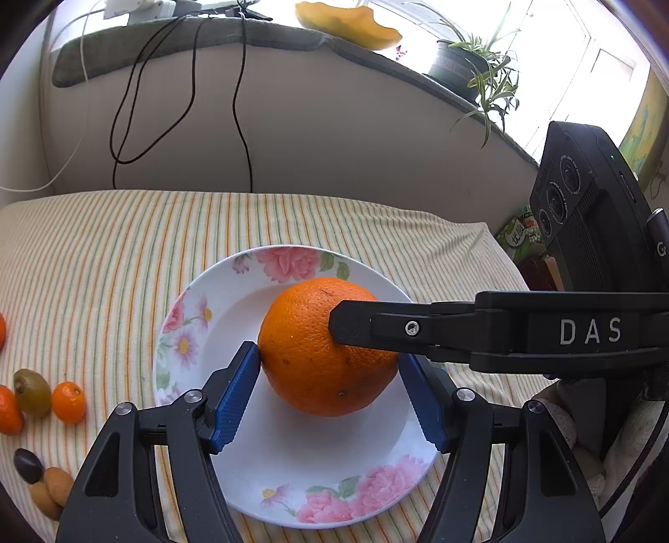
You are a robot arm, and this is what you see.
Say the depth of the point at <376, 181>. In mm, please. Answer: 461
Give me the depth of the point at <346, 466>. In mm, please. Answer: 115
What's the depth to the point at <398, 452>, in mm? Answer: 121
I'm wondering how far the point at <346, 466> is from the point at <305, 302>. In mm, please. Answer: 97
Camera distance of the point at <536, 278>, in mm? Answer: 615
Tell me the distance from the camera to the point at <355, 282>. In mm, please. Answer: 192
